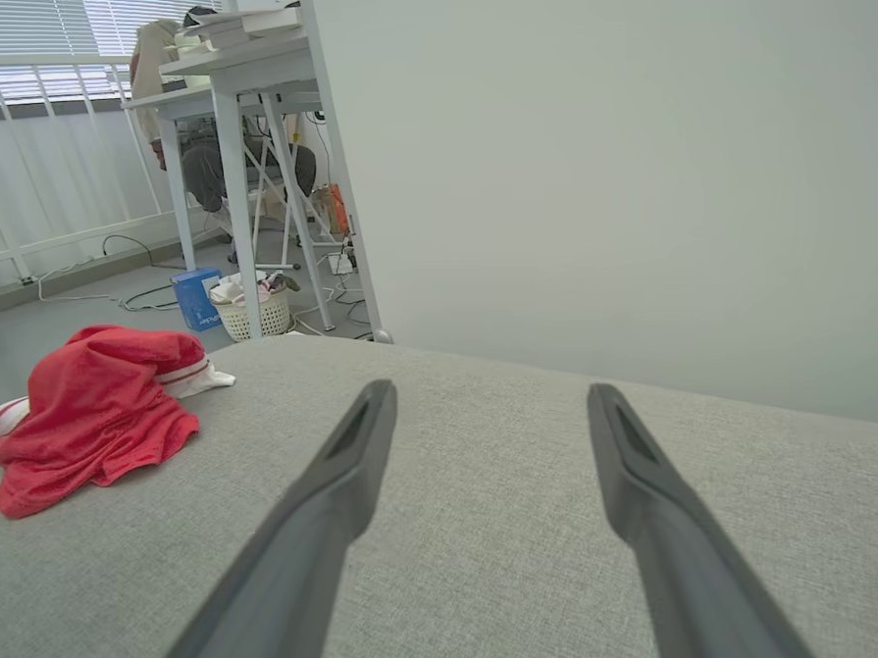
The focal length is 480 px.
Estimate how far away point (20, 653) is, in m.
0.25
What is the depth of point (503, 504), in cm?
29.9
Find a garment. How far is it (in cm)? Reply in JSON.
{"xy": [93, 417], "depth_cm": 36.5}
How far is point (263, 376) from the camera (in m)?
0.51
